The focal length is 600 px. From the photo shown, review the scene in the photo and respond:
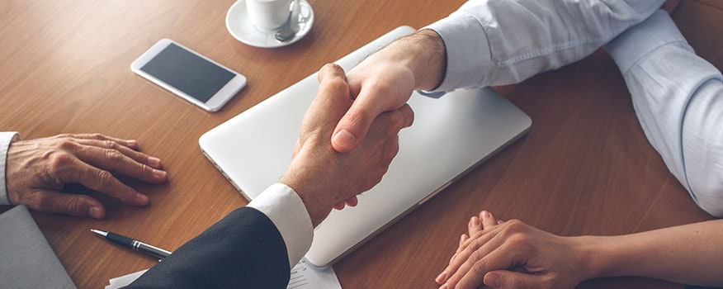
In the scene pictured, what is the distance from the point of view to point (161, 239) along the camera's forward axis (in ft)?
2.89

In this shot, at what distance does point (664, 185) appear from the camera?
3.21 ft

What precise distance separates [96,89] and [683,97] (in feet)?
3.33

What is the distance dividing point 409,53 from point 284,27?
295 millimetres

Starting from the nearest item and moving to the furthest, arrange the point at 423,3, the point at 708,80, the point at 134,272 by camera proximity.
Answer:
1. the point at 134,272
2. the point at 708,80
3. the point at 423,3

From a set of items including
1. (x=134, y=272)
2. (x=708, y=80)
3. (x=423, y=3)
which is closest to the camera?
(x=134, y=272)

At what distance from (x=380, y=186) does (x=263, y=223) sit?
0.73 feet

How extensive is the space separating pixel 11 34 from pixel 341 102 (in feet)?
2.24

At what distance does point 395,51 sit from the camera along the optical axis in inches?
39.3

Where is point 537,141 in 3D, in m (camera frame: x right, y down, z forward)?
(0.30, 0.00, 1.03)

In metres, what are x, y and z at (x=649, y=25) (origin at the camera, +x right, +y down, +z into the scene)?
(0.54, -0.22, 1.13)

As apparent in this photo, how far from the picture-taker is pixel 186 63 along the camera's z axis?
109cm

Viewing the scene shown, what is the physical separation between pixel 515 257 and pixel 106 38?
0.84 metres

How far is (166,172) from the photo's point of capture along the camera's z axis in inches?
37.4

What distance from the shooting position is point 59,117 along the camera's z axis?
1021 mm

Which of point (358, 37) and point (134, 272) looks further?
point (358, 37)

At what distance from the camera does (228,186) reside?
3.10 ft

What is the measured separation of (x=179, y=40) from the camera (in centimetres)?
114

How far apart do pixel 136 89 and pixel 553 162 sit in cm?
73

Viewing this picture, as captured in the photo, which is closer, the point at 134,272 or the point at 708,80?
the point at 134,272

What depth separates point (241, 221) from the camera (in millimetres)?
779

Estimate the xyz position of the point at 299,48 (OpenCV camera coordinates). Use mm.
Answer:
(-119, -184, 1149)

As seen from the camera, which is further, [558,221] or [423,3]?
[423,3]
